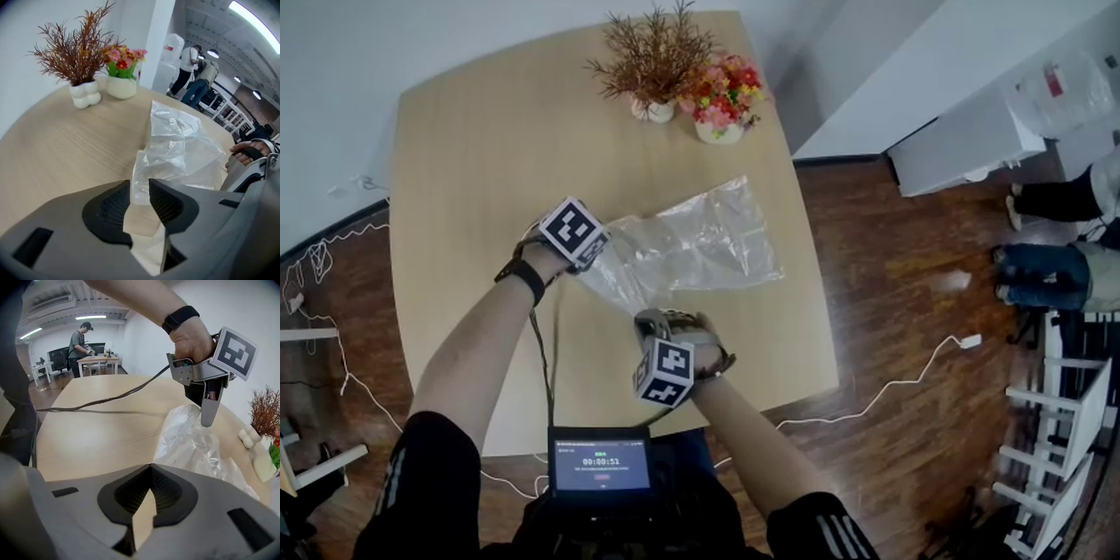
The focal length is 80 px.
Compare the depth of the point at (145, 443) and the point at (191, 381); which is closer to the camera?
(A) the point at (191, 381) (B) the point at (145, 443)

A

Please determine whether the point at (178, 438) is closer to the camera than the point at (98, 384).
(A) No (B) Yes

B

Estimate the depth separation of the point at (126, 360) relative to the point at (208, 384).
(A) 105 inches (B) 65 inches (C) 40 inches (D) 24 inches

A

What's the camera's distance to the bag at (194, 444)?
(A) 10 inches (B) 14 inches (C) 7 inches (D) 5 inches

C

